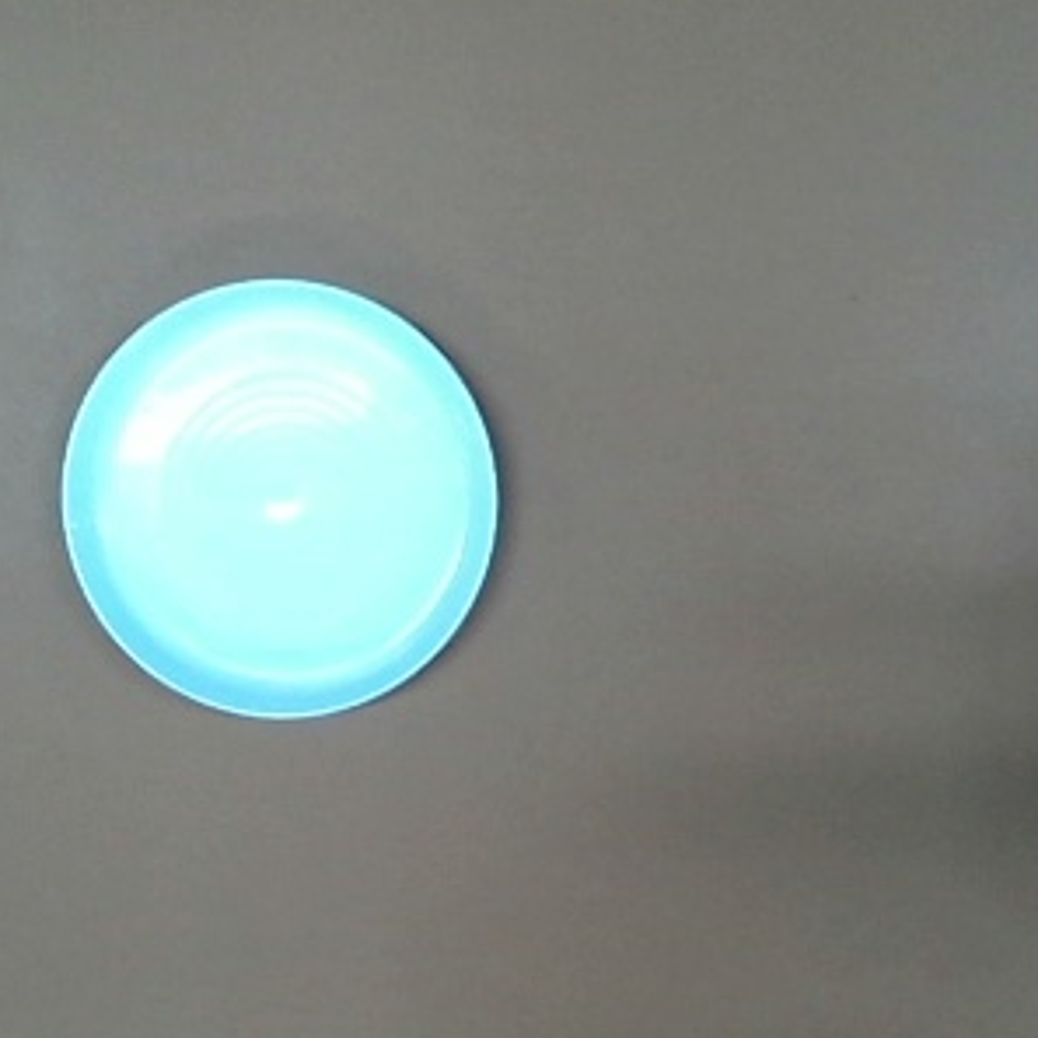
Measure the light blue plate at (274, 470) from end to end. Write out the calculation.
Actual span: about 18.6 cm
Opposite edges: (279, 281), (279, 718)
Apparent span = 718 - 281 = 437 px
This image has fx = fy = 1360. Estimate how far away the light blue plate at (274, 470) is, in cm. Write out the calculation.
Depth = focal length * actual span / apparent span = 1360 * 18.6 / 437 = 57.9 cm
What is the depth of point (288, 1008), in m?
0.617
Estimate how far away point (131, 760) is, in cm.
60.8
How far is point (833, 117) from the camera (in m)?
0.568
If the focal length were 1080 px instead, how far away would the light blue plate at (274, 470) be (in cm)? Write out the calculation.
Depth = focal length * actual span / apparent span = 1080 * 18.6 / 437 = 46.0 cm
